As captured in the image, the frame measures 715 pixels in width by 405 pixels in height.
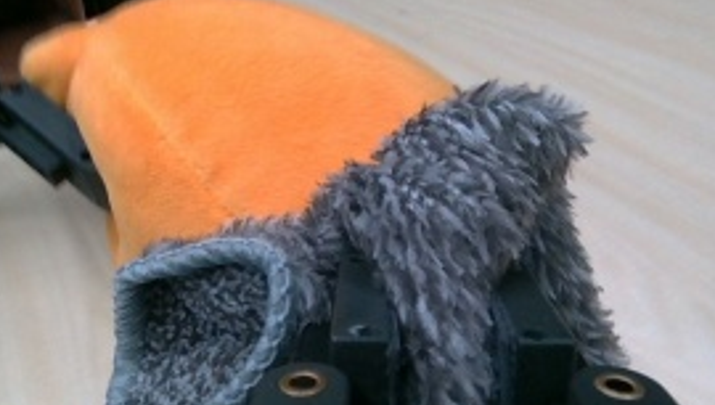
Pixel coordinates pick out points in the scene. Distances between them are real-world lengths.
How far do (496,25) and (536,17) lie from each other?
1.09 inches

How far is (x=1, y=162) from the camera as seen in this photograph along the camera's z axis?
36.7cm

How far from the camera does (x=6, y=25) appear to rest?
8.49 inches

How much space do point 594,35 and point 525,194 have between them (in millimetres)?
325

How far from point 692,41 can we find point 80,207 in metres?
0.36

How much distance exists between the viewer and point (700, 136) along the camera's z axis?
27.8cm

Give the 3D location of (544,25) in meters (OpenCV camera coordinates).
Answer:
(0.125, -0.117, 0.390)

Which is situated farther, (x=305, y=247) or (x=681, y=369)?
(x=681, y=369)

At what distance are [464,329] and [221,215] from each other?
6.0 centimetres

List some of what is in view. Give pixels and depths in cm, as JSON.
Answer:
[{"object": "cloth", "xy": [456, 221], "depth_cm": 8.2}, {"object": "plush", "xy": [231, 101], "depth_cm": 12.9}]

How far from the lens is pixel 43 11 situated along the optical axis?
22.2 centimetres

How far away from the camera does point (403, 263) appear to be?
0.08 meters

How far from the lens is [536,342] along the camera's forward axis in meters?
0.07

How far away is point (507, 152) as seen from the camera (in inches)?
3.50

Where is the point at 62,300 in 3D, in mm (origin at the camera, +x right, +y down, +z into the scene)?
(-135, 45, 263)

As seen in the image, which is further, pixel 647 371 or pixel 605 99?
pixel 605 99

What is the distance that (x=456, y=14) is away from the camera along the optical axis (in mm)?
423

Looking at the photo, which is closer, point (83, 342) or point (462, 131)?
point (462, 131)
